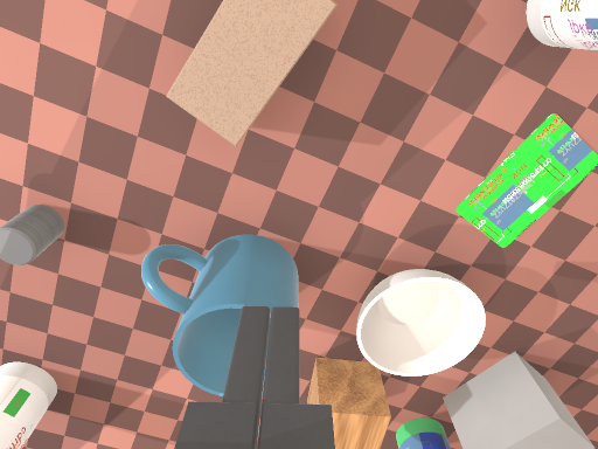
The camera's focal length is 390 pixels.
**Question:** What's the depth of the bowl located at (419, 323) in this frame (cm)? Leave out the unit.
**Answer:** 32.3

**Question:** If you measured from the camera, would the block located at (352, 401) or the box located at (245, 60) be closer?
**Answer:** box

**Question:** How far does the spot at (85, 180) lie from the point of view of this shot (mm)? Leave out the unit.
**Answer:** 269

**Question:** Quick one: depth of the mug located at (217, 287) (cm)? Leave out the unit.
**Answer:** 23.4

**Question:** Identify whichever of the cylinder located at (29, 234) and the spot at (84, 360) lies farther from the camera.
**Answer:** spot at (84, 360)

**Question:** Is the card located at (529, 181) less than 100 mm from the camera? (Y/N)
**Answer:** N

